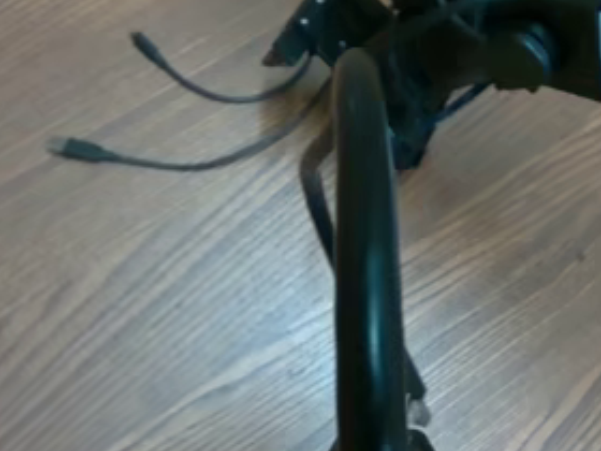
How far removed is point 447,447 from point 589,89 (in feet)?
0.962

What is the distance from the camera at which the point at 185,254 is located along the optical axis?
0.540 metres

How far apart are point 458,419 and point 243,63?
1.091ft

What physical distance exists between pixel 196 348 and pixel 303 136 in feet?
0.610

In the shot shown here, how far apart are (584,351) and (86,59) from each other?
1.511 feet

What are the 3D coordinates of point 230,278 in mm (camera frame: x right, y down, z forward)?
(-50, 39, 536)

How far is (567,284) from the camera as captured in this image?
0.536 metres

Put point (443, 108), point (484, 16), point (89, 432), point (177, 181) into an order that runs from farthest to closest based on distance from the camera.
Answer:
point (177, 181) → point (89, 432) → point (443, 108) → point (484, 16)

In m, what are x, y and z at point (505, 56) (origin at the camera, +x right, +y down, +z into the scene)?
(0.100, -0.082, 0.330)

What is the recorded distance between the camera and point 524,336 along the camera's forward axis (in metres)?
0.524

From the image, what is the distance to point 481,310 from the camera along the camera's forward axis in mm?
530

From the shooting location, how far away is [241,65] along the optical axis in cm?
58.8

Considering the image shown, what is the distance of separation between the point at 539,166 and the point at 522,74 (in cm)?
25.7

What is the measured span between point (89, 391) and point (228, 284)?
12.0cm

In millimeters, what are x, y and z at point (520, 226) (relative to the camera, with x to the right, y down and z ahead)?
(179, 1, 550)

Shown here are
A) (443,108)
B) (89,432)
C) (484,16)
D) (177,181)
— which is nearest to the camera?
(484,16)

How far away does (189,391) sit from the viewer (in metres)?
0.511

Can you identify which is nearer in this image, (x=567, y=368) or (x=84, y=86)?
(x=567, y=368)

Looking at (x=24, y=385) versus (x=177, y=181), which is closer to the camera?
(x=24, y=385)

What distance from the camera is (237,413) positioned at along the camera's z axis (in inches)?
19.94

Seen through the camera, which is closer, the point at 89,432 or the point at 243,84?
the point at 89,432

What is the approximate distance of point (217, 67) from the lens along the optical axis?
0.587 m

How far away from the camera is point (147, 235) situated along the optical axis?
21.44 inches
